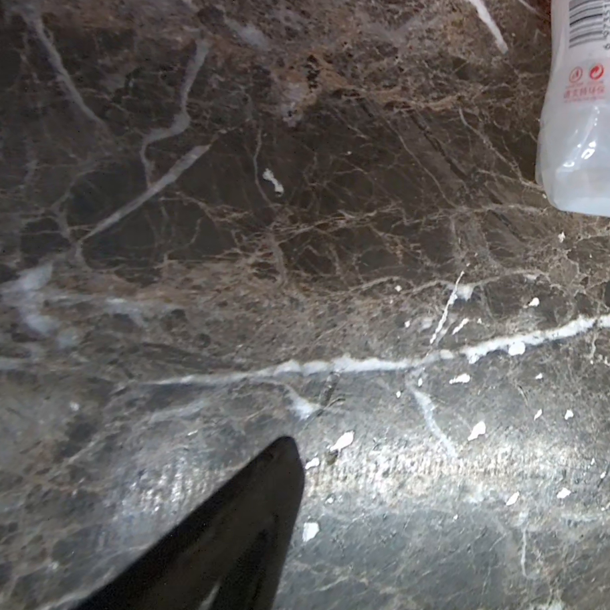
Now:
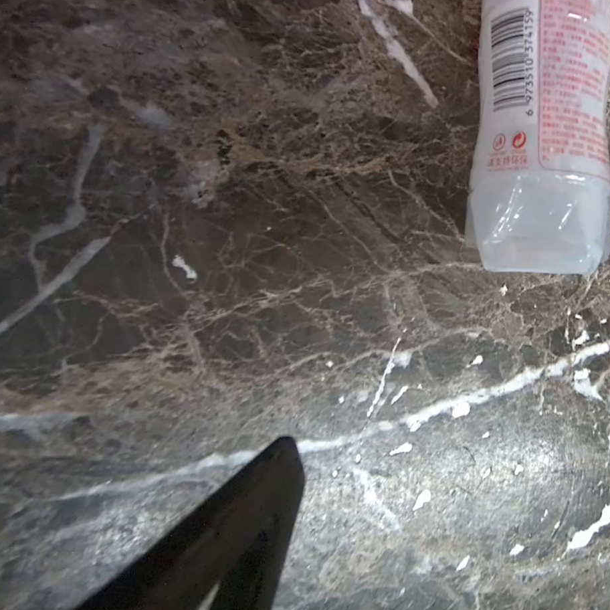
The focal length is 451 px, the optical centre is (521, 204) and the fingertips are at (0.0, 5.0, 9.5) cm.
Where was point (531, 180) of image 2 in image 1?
[608, 110]
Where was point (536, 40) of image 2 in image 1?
out of view
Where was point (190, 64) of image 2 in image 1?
out of view
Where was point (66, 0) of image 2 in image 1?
out of view
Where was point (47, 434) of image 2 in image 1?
[148, 321]
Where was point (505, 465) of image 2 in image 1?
[555, 409]
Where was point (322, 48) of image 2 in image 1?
out of view
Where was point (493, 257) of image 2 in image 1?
[565, 186]
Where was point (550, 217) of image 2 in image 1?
out of view
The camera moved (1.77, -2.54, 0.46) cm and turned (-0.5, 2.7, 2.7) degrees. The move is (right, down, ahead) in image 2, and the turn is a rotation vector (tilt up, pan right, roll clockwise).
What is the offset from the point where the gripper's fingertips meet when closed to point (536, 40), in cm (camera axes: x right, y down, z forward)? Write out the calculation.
Same point in image 1: out of view, so can't triangulate
Depth by eye ≈ 16.2 cm
Right of the camera ≈ 0.6 cm
Down from the camera ≈ -5.5 cm
Offset = (right, down, depth) - fingertips = (0.6, -5.5, 16.2) - (0.0, 5.0, 9.5) = (0.6, -10.5, 6.7) cm
Would the fingertips close on that exact spot? no
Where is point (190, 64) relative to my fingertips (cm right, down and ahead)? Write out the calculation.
Same point in image 1: out of view, so can't triangulate
Depth by eye ≈ 15.9 cm
Right of the camera ≈ -11.7 cm
Down from the camera ≈ -4.6 cm
Offset = (right, down, depth) - fingertips = (-11.7, -4.6, 15.9) - (0.0, 5.0, 9.5) = (-11.7, -9.6, 6.4) cm
Would the fingertips close on that exact spot? no
